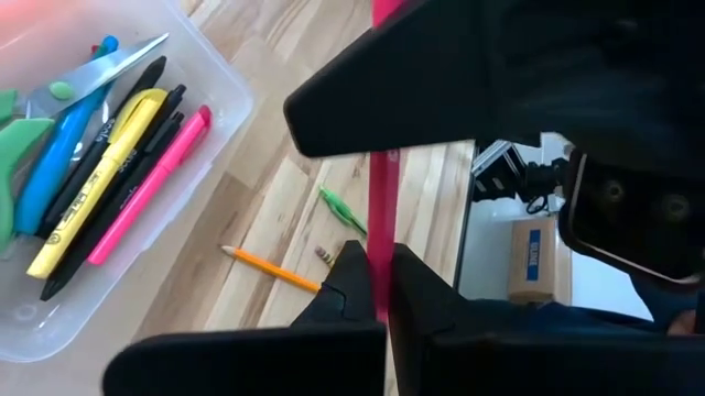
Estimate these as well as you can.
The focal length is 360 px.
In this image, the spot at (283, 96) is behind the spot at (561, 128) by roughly 11 inches.
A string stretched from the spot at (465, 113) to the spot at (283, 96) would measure 12 inches.
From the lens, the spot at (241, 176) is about 12 inches away.
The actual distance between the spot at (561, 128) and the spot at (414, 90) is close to 1 inch.
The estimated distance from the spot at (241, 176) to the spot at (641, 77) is 11 inches.
